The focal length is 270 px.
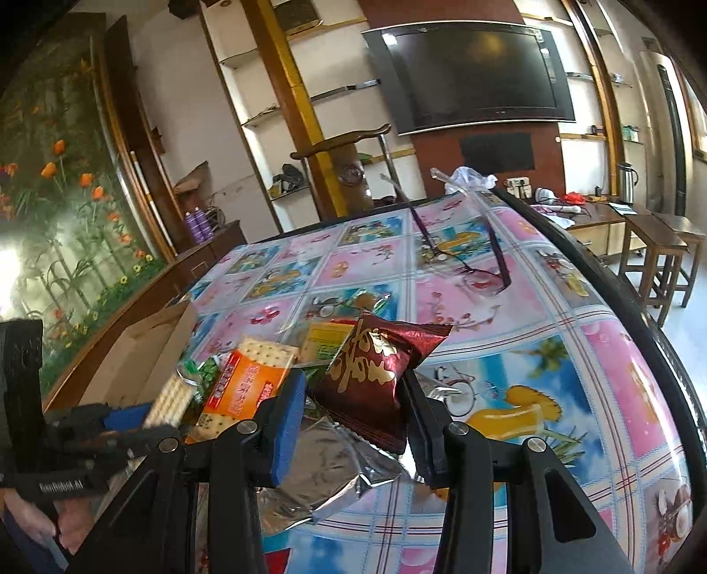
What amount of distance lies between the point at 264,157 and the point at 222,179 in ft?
1.36

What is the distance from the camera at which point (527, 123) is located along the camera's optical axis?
1.13m

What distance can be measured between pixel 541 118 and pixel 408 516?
6.275 feet

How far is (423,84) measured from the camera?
3.489ft

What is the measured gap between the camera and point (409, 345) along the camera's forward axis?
0.11 metres

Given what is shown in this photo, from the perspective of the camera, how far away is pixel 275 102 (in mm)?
1253

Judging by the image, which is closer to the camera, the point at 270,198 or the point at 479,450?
the point at 479,450

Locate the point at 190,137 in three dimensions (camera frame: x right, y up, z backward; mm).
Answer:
(-1137, 1204, -1430)

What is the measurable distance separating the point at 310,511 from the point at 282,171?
1723 millimetres

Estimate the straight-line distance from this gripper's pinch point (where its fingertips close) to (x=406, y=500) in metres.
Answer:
0.09

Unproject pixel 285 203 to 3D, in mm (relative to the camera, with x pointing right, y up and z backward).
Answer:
(-402, 642, -1601)

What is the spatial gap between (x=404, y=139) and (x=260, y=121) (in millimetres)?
877

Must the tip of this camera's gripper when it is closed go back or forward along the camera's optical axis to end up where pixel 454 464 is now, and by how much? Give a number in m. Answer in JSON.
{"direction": "back", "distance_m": 0.066}

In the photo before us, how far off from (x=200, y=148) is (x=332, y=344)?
198.8cm

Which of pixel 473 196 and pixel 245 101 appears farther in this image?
pixel 245 101

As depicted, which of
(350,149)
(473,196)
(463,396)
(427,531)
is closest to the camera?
(427,531)

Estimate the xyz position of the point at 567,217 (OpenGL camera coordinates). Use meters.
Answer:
(1.300, 0.524, -1.165)

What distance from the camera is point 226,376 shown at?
20.6 centimetres

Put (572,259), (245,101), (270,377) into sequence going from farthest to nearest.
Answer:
(245,101)
(572,259)
(270,377)

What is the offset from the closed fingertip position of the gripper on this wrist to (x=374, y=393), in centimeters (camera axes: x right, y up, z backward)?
(0.9, 0.1, 2.5)

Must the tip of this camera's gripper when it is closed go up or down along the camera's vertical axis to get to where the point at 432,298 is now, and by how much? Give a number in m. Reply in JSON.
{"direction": "up", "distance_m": 0.044}

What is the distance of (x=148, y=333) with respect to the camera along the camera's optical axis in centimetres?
45.7

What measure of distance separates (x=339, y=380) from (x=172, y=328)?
0.48 meters

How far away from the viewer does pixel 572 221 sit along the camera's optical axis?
1109 millimetres

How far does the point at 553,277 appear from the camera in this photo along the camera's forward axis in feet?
0.74

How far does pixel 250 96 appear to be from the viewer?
122.5cm
